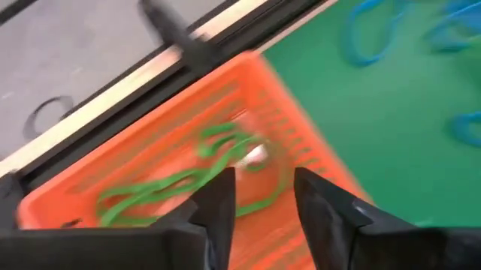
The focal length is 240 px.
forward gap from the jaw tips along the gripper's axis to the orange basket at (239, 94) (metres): 0.063
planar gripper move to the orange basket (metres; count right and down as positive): (-0.013, -0.027)
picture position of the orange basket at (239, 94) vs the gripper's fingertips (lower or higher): higher
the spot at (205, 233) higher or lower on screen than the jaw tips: lower
